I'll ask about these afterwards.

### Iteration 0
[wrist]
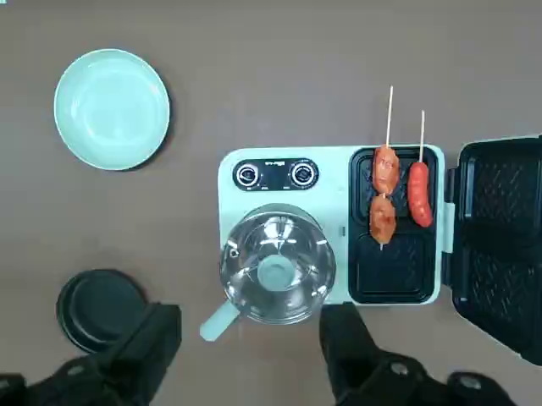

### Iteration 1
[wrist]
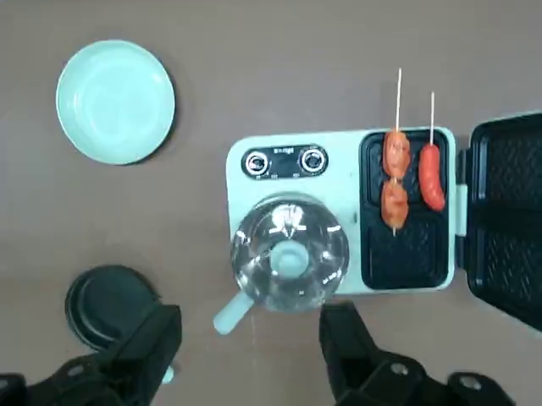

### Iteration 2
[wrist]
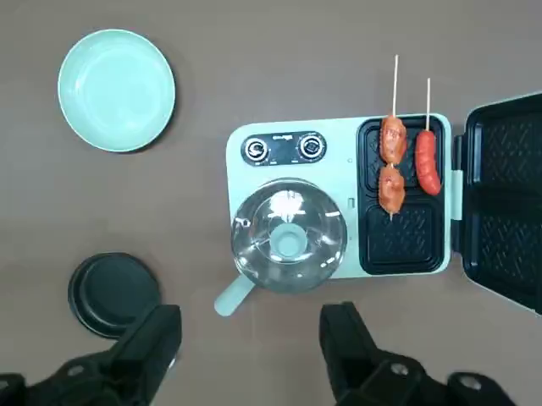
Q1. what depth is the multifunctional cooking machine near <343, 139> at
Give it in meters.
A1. 0.510

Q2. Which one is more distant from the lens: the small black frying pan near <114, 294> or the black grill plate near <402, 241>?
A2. small black frying pan

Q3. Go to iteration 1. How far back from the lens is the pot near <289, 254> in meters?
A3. 0.404

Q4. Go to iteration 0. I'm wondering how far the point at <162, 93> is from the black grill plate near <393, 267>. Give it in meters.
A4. 0.475

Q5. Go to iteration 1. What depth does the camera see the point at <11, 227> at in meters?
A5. 0.591

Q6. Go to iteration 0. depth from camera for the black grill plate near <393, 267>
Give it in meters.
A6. 0.524

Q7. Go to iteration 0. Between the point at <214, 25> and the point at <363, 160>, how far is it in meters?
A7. 0.334

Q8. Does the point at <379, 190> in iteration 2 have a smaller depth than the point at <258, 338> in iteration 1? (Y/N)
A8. Y

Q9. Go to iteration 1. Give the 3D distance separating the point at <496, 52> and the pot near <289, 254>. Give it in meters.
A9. 0.480

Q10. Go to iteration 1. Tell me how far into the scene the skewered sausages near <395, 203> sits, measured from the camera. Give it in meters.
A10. 0.487

